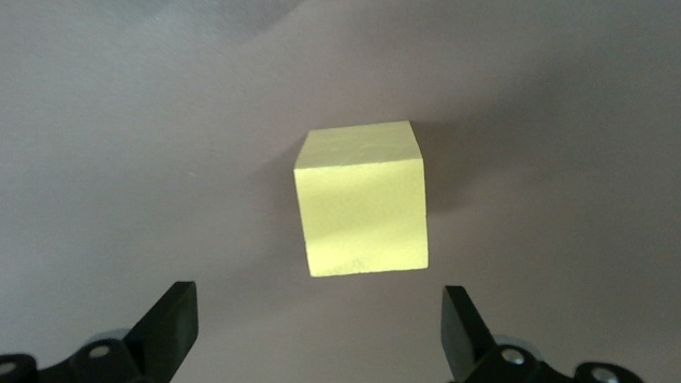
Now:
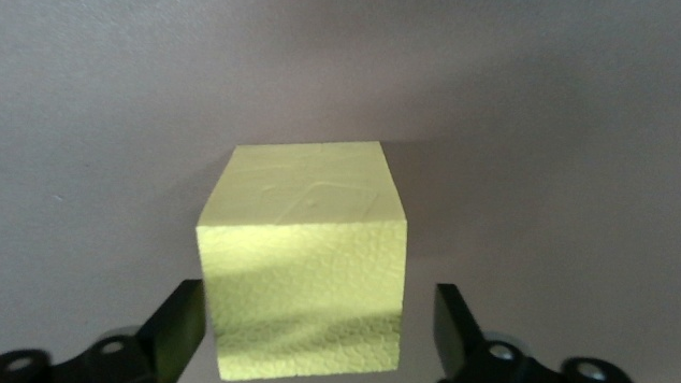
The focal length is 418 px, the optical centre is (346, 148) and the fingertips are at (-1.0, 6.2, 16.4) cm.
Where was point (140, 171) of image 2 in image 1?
[245, 152]
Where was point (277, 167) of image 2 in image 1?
[339, 139]
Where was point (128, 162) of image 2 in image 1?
[237, 147]
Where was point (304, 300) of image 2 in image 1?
[361, 216]
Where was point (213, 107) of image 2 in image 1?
[292, 104]
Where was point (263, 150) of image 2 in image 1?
[328, 131]
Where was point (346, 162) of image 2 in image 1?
[385, 133]
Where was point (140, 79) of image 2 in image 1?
[244, 89]
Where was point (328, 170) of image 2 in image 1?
[372, 138]
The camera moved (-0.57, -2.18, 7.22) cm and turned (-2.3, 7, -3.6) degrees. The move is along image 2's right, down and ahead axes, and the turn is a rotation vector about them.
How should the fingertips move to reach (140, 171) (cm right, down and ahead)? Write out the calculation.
Same point in image 1: (245, 152)
Lens distortion: small
With the camera's turn undone = (245, 152) rotated by (2.3, -7, 3.6) degrees = (189, 127)
Parallax in x = 189 − 140 = 49 px
Pixels from centre = 189 − 346 = -157 px
Depth = (focal length × move right − pixels from centre × move ahead) ÷ parallax = (418 × (-0.57) − (-157) × 7.22) ÷ 49 = (-238.26 − (-1133.54)) ÷ 49 = 895.28 ÷ 49 = 18.3 cm
Right of the camera = (x − centre x) × depth ÷ focal length = (140 − 346) × 18.3 ÷ 418 = -9.0 cm
Down from the camera = (y − centre y) × depth ÷ focal length = (171 − 148) × 18.3 ÷ 418 = 1.0 cm
From the fingertips = (right, down, depth) − fingertips = (-9.0, 1.0, 18.3) − (-1.0, 6.2, 16.4) = (-8.0, -5.2, 1.9) cm
Is that point where the fingertips would close? no
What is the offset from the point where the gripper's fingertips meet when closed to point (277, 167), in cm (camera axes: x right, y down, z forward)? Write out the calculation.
Same point in image 1: (339, 139)
Lens distortion: small
With the camera's turn undone = (339, 139) rotated by (2.3, -7, 3.6) degrees = (289, 120)
Parallax in y = 120 − 167 = -47 px
Pixels from centre = 120 − 148 = -28 px
Depth = (focal length × move down − pixels from centre × move ahead) ÷ parallax = (418 × (-2.18) − (-28) × 7.22) ÷ (-47) = (-911.24 − (-202.16)) ÷ (-47) = -709.08 ÷ (-47) = 15.1 cm
Right of the camera = (x − centre x) × depth ÷ focal length = (277 − 346) × 15.1 ÷ 418 = -2.5 cm
Down from the camera = (y − centre y) × depth ÷ focal length = (167 − 148) × 15.1 ÷ 418 = 0.7 cm
From the fingertips = (right, down, depth) − fingertips = (-2.5, 0.7, 15.1) − (-1.0, 6.2, 16.4) = (-1.5, -5.5, -1.3) cm
Is that point where the fingertips would close? no
